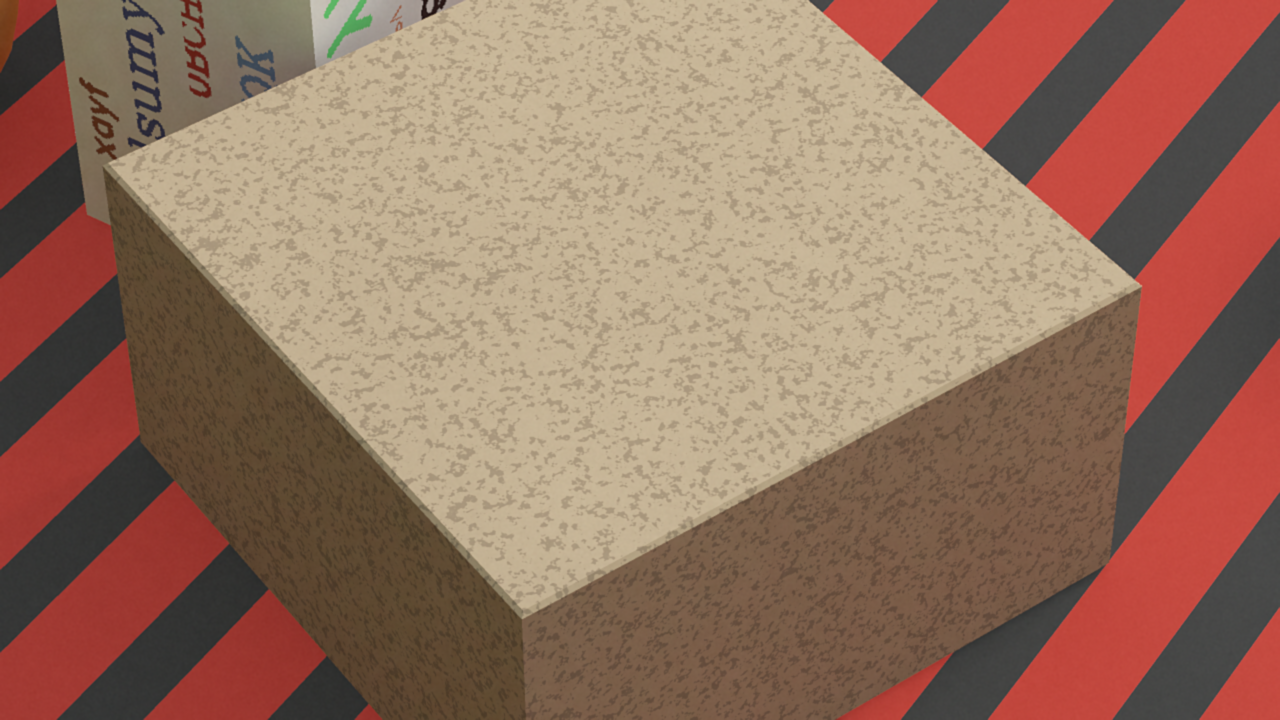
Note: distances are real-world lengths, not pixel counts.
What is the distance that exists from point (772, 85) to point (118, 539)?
5.78 inches

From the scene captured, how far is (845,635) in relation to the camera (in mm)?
673

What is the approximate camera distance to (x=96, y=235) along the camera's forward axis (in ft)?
2.552

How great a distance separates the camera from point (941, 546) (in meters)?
0.675

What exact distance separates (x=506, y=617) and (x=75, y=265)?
0.189m

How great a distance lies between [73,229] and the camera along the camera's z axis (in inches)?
30.68

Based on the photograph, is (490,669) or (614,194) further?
(614,194)

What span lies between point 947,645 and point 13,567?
171 millimetres

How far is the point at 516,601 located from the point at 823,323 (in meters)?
0.080

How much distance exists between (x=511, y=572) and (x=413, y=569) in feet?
0.100

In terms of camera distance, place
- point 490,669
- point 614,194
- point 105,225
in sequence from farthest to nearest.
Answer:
1. point 105,225
2. point 614,194
3. point 490,669

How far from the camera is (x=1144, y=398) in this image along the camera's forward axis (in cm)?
74.4

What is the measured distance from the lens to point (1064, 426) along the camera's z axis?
676mm

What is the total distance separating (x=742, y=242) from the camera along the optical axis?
2.201ft

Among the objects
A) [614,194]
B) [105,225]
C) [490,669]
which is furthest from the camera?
[105,225]

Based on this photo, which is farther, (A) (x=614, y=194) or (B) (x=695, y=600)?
(A) (x=614, y=194)

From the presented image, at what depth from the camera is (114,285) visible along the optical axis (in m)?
0.768

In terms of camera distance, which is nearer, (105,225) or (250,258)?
(250,258)

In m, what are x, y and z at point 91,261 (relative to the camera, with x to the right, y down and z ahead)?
(-0.108, -0.019, 0.773)

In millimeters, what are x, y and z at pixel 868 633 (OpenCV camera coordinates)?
(40, 47, 677)

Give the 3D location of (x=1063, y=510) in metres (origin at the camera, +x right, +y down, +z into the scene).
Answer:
(0.075, 0.027, 0.692)

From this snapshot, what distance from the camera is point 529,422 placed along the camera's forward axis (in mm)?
641

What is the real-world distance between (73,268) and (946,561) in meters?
0.197
